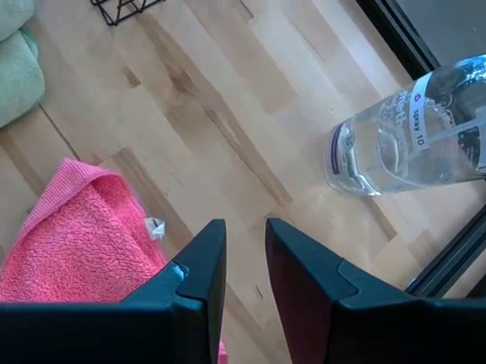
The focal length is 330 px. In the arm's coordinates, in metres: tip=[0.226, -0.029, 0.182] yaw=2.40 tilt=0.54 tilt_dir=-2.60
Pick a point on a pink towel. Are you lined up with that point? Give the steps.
Pink towel: pixel (83, 254)
Where the gripper would land: (196, 233)
Error right in the picture ≈ -0.090 m
Error up in the picture ≈ -0.016 m
Picture right, in the arm's axes = (cos(yaw), sin(yaw)) = (cos(2.40), sin(2.40)) = (-0.737, 0.675)
Picture up, in the arm's axes = (-sin(yaw), cos(yaw)) = (-0.675, -0.737)
Move = error right × picture right + error up × picture up = -0.090 × (-0.737, 0.675) + (-0.016) × (-0.675, -0.737) = (0.077, -0.049) m
Goal = tip + move = (0.226, -0.029) + (0.077, -0.049) = (0.303, -0.078) m
Distance to move = √(0.077² + (-0.049)²) = 0.091 m
Lined up (within 0.02 m)? 0.091 ≥ 0.02, so no
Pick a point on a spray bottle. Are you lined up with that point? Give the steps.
Spray bottle: pixel (436, 121)
Where the gripper would land: (196, 233)
Error right in the picture ≈ 0.145 m
Error up in the picture ≈ 0.072 m
Picture right, in the arm's axes = (cos(yaw), sin(yaw)) = (cos(2.40), sin(2.40)) = (-0.737, 0.675)
Picture up, in the arm's axes = (-sin(yaw), cos(yaw)) = (-0.675, -0.737)
Move = error right × picture right + error up × picture up = 0.145 × (-0.737, 0.675) + 0.072 × (-0.675, -0.737) = (-0.155, 0.045) m
Goal = tip + move = (0.226, -0.029) + (-0.155, 0.045) = (0.071, 0.016) m
Distance to move = √((-0.155)² + 0.045²) = 0.161 m
Lined up (within 0.02 m)? 0.161 ≥ 0.02, so no
